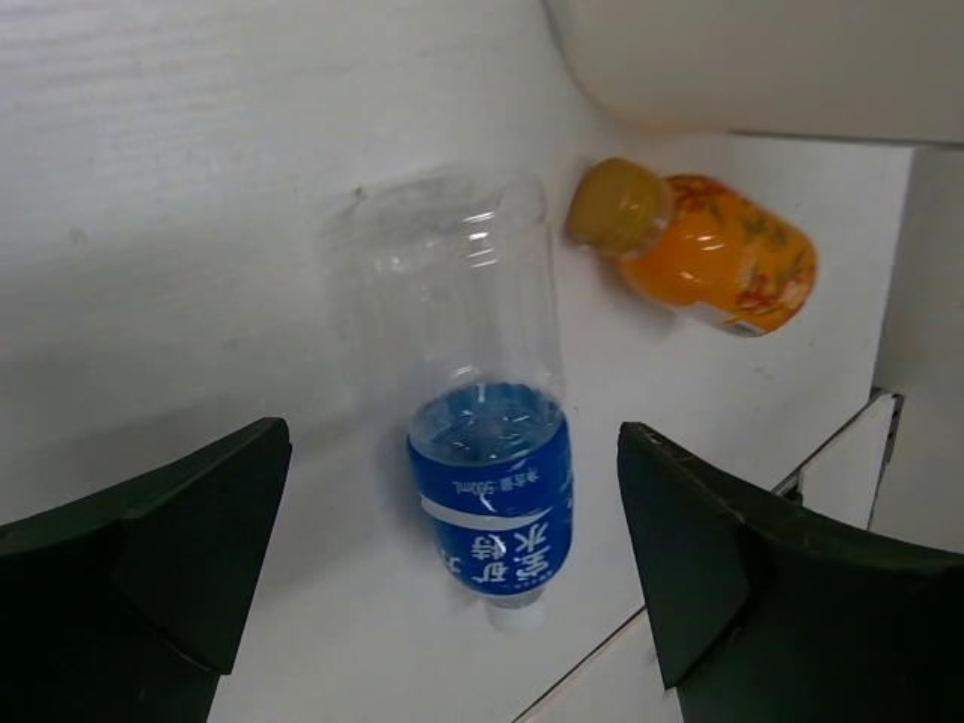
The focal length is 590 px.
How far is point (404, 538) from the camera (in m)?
0.274
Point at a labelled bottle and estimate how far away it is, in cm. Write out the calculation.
Location: (698, 249)
Opposite edges: (661, 305), (722, 183)
Apparent size = sqrt((722 - 661)^2 + (305 - 183)^2) = 136 px
Physical size: about 6.0 cm
Distance = focal length * physical size / apparent size = 590 * 6.0 / 136 = 26.0 cm
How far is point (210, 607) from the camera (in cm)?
10.8
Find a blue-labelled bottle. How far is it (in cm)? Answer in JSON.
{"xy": [457, 241], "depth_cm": 19.7}
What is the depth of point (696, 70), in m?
0.204
